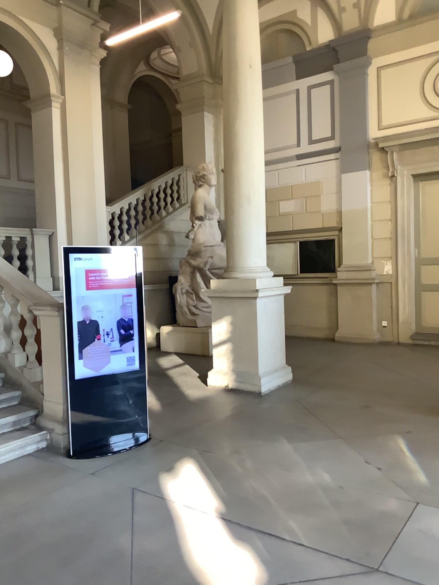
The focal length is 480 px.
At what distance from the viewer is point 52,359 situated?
447 centimetres

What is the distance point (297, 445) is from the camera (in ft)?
13.8

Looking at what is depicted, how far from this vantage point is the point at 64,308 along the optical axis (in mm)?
4398

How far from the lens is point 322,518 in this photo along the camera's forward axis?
298cm

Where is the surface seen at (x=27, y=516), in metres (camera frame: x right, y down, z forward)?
(-1.23, 1.48, 3.12)

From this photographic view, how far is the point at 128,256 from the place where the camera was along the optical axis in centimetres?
459

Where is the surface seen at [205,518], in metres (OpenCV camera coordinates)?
(-0.08, 1.45, 3.03)

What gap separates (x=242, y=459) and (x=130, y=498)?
1005 millimetres

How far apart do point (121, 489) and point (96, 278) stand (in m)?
1.82

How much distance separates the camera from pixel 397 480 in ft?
11.4

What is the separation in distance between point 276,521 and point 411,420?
229cm

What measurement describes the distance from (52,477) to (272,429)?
6.60 feet

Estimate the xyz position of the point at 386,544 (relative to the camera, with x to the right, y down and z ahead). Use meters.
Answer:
(0.94, 1.44, 2.71)

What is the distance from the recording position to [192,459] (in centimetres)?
396

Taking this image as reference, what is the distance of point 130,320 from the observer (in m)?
4.58

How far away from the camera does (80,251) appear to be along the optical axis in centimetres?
434
